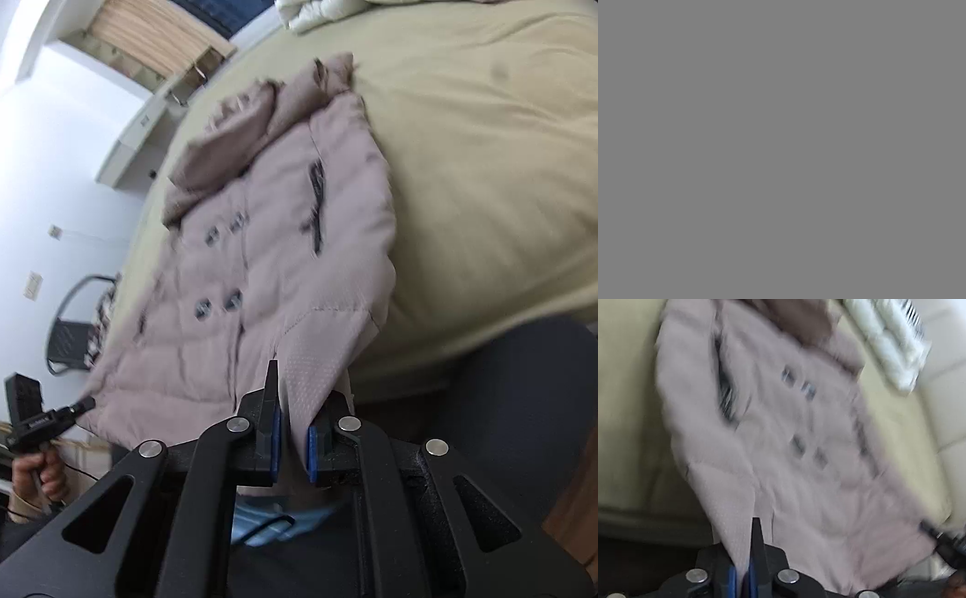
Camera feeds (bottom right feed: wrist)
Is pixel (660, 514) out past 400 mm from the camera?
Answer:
no
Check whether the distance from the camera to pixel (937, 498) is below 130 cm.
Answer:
yes
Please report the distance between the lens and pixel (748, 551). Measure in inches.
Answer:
3.6 in
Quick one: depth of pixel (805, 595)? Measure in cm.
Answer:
7.0 cm
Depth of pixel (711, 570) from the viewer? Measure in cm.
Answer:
7.9 cm
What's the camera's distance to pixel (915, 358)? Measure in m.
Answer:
0.943 m
